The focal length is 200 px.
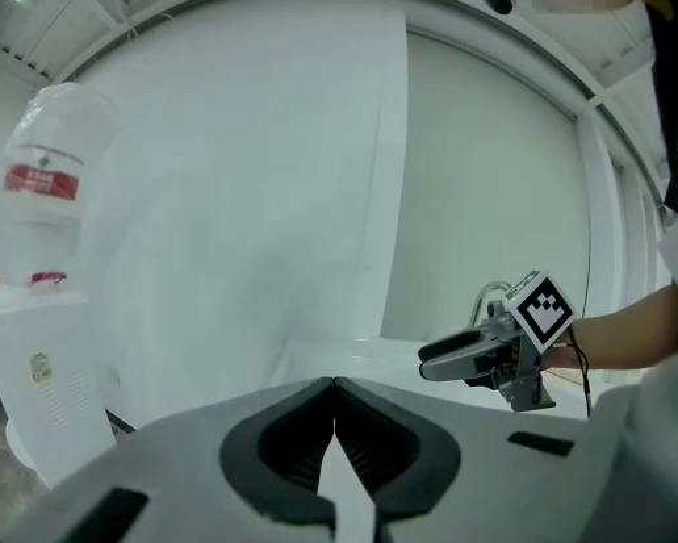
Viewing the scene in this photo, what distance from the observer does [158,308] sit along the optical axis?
0.535m

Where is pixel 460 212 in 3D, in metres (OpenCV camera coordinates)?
(0.488, -0.241, 0.720)

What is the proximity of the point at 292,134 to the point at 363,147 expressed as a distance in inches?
9.00

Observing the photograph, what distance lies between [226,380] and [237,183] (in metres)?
0.635

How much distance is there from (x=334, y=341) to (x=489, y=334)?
0.394 m

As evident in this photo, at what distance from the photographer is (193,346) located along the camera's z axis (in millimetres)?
538

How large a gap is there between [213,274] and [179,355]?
0.328 meters

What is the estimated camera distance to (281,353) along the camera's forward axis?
54.5cm

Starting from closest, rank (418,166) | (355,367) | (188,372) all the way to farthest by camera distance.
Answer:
(355,367)
(188,372)
(418,166)

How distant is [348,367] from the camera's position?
42.4 cm

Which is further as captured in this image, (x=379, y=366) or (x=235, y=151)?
(x=235, y=151)

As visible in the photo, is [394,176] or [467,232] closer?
[394,176]

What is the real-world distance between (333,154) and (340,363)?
58.5cm

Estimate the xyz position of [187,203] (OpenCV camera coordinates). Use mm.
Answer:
(-500, -233, 544)

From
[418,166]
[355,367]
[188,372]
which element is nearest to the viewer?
[355,367]

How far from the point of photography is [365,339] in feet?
1.796

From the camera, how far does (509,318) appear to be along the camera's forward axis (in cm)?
18.3

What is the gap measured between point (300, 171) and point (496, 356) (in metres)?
0.617

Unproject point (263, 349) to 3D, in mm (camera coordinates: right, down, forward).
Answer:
(-225, 231, 543)

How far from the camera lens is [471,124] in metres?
0.743

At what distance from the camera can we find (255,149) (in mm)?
554

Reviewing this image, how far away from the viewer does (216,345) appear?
540 millimetres
